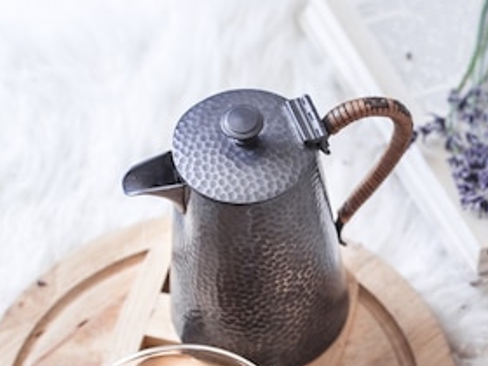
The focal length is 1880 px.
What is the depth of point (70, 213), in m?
1.204
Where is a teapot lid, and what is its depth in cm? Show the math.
Location: (246, 145)
Endpoints: (173, 157), (325, 129)
Size in the image = sqrt((325 - 173)^2 + (157 - 129)^2) = 155 px
Actual size: about 8.2 cm
Depth = focal length * actual size / size in the image = 1880 * 8.2 / 155 = 99.5 cm
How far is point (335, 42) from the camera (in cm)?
126.0
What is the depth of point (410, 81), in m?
1.250
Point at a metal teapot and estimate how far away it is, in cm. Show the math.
Location: (262, 222)
Endpoints: (248, 358), (276, 96)
Size in the image = sqrt((276 - 248)^2 + (358 - 96)^2) = 263 px
Actual size: about 14.4 cm
Depth = focal length * actual size / size in the image = 1880 * 14.4 / 263 = 102.9 cm
